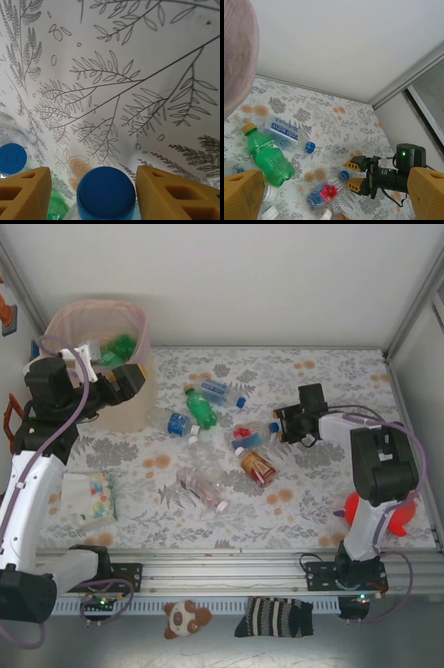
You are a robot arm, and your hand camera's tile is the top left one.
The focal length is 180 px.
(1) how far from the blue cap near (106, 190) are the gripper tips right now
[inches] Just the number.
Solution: 0.4
